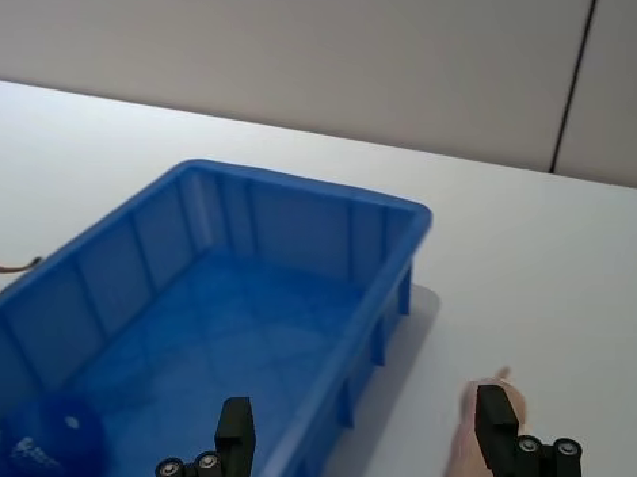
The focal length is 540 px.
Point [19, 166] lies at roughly fifty-three centimetres from the camera.
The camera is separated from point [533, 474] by fourteen centimetres.
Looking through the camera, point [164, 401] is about twenty-nine centimetres away.
